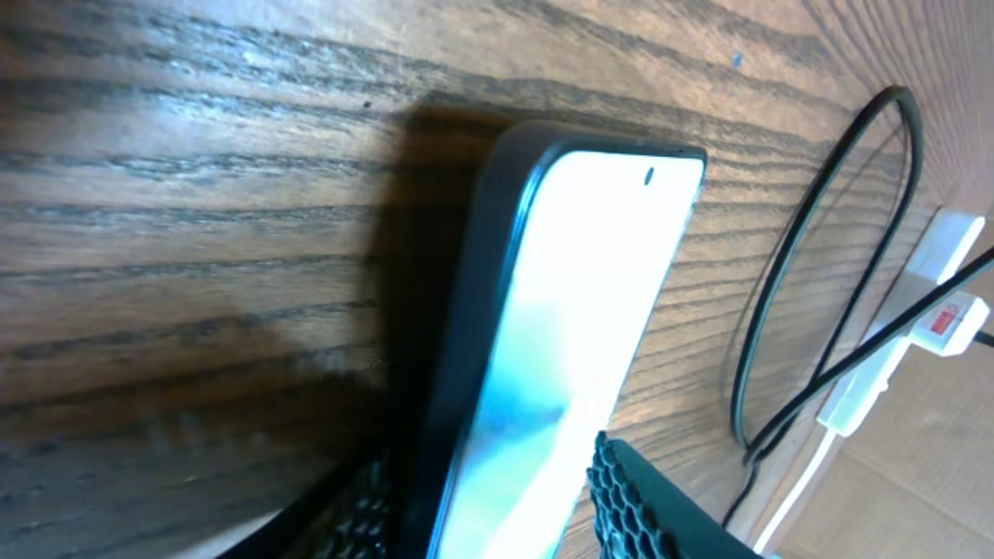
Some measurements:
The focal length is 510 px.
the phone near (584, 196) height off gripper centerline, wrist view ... Up: 51 millimeters
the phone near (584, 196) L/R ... Right
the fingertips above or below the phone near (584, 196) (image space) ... Below
